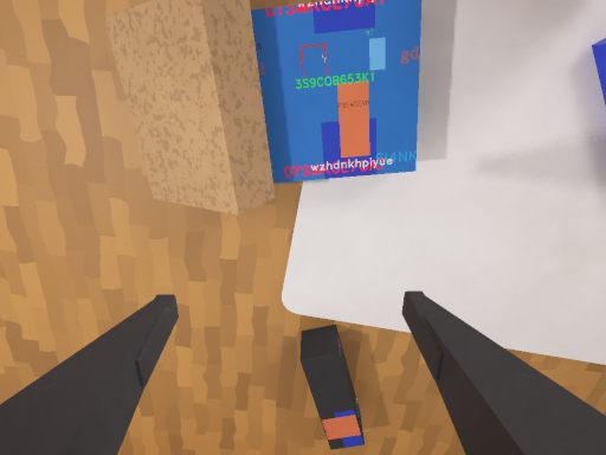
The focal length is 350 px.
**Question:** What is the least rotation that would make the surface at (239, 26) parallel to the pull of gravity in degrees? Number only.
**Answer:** 34

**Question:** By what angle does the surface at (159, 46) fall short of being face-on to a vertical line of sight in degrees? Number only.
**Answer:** 34

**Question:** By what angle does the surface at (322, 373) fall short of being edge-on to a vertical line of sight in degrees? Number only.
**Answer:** 90

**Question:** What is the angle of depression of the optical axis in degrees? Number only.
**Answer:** 66

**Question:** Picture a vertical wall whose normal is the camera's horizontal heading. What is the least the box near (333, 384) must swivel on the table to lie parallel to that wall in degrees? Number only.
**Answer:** 75

